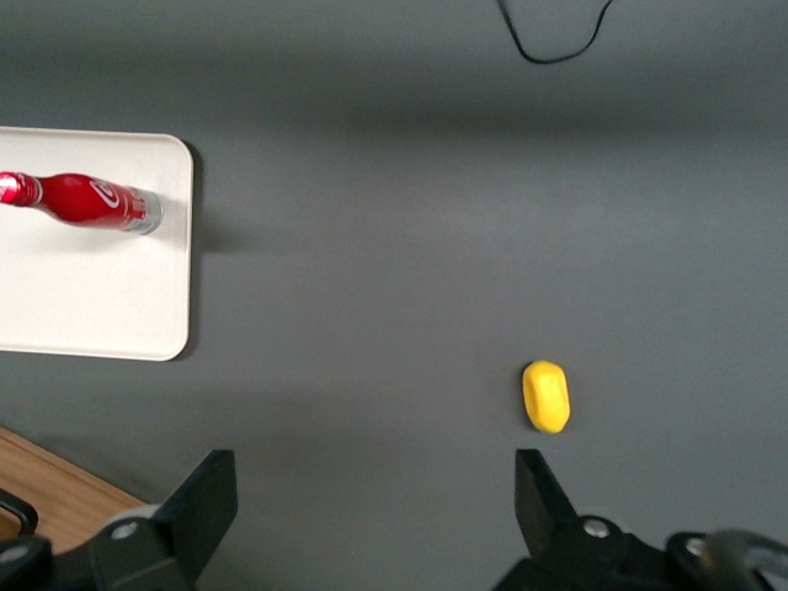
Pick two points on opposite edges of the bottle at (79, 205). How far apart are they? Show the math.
Physical span ≈ 4.7 cm
Edge pixels: (77, 224), (83, 175)
Span in pixels = √((83 − 77)² + (224 − 175)²) = 49 px
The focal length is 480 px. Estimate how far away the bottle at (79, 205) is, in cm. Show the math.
Distance = focal length × physical span ÷ span in pixels = 480 × 4.7 ÷ 49 = 46.0 cm
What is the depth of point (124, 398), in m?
0.577
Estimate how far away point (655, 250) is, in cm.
54.9
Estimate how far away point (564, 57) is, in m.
0.539
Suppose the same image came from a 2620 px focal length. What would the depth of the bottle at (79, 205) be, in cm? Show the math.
Distance = focal length × physical span ÷ span in pixels = 2620 × 4.7 ÷ 49 = 251.3 cm
